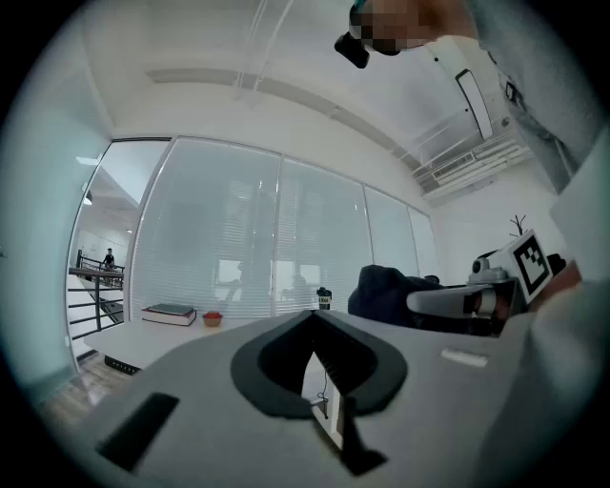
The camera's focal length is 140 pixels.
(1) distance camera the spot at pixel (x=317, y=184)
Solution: Roughly 1.50 m from the viewpoint.
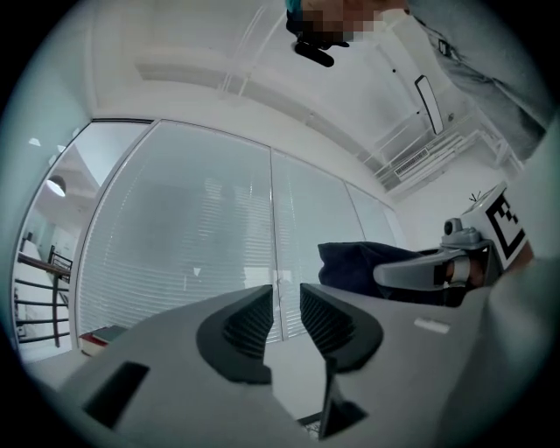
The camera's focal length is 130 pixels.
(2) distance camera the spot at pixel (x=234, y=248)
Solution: Roughly 0.68 m from the viewpoint.
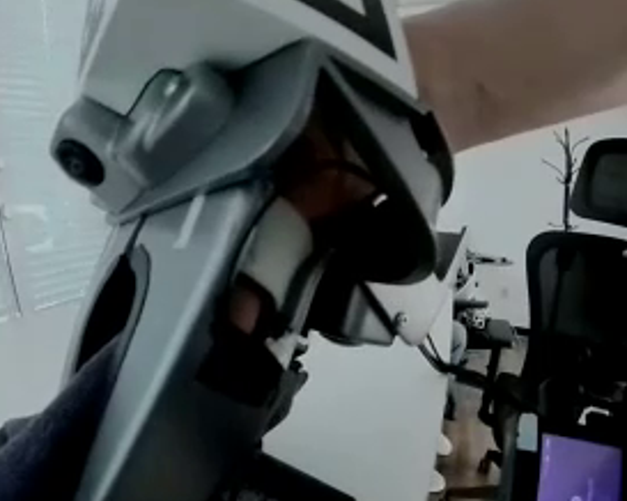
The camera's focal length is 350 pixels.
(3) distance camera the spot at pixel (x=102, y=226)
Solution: Roughly 0.72 m from the viewpoint.
